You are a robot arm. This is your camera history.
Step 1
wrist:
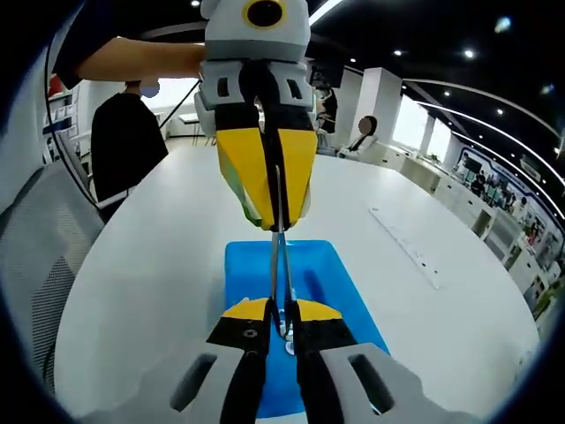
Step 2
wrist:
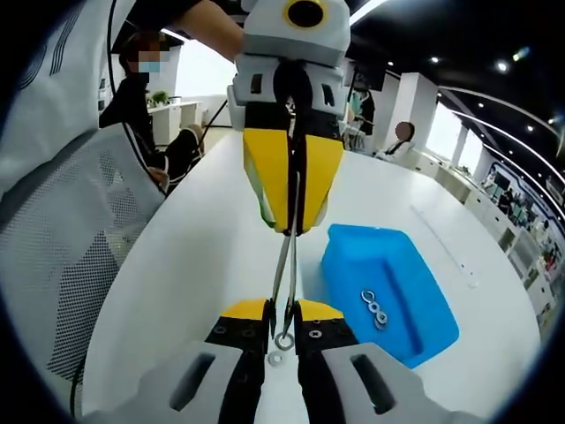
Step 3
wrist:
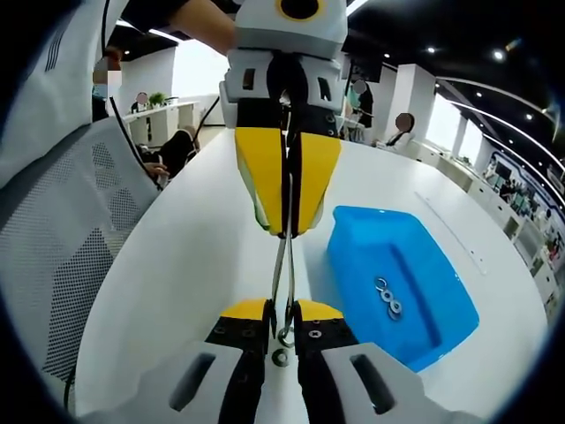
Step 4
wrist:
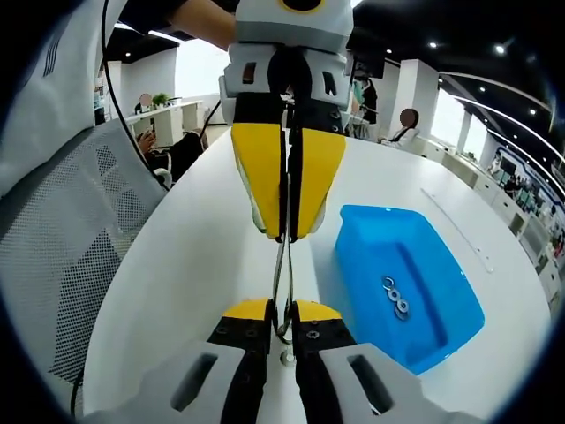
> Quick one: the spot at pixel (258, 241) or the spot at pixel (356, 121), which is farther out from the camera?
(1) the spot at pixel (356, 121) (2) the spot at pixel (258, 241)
(1) the spot at pixel (356, 121)
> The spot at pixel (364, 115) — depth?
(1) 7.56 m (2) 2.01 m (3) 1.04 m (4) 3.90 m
(2) 2.01 m
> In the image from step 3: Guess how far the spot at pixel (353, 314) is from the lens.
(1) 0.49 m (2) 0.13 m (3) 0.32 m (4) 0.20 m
(2) 0.13 m
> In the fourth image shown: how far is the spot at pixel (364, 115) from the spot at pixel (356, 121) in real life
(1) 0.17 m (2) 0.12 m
(1) 0.17 m
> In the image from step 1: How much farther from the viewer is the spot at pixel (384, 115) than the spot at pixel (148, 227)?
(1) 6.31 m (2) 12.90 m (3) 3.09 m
(3) 3.09 m
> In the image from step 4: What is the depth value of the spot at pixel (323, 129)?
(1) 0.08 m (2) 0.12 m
(1) 0.08 m
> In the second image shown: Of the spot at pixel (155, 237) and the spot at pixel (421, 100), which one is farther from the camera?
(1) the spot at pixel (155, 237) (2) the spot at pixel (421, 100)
(2) the spot at pixel (421, 100)
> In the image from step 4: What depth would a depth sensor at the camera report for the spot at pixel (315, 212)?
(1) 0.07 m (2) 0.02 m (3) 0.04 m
(1) 0.07 m
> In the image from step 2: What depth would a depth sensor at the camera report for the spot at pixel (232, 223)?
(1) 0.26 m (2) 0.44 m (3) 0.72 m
(1) 0.26 m
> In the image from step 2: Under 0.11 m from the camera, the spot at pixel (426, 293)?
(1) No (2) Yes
(1) No
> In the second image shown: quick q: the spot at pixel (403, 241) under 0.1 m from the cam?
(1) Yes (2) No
(2) No
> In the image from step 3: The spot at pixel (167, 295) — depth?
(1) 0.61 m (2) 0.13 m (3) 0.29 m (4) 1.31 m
(2) 0.13 m
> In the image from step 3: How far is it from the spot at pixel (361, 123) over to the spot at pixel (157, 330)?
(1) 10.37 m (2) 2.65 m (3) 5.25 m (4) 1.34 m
(2) 2.65 m
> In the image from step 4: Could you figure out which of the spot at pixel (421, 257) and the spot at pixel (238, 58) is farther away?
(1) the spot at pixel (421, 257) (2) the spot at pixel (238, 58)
(1) the spot at pixel (421, 257)
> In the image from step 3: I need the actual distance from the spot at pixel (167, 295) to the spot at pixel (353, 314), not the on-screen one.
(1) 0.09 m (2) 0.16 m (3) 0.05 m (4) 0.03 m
(2) 0.16 m
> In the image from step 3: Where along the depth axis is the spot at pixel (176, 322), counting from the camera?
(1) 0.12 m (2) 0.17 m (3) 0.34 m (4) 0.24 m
(1) 0.12 m
